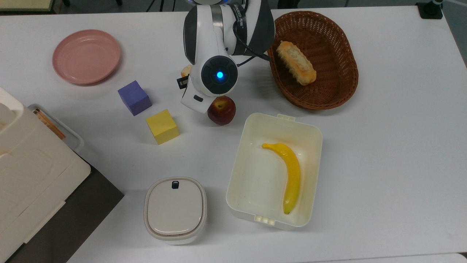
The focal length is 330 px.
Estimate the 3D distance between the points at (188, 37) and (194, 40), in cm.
1.5
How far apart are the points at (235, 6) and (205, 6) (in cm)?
5.7
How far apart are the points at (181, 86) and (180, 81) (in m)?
0.013
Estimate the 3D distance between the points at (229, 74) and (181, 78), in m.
0.262
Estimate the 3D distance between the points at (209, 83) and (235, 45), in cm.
9.9
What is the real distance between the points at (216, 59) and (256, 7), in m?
0.142
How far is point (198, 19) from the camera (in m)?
0.604
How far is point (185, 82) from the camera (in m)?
0.828
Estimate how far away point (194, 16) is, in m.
0.609
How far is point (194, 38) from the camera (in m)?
0.612
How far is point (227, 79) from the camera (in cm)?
59.9
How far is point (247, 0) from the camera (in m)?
0.656
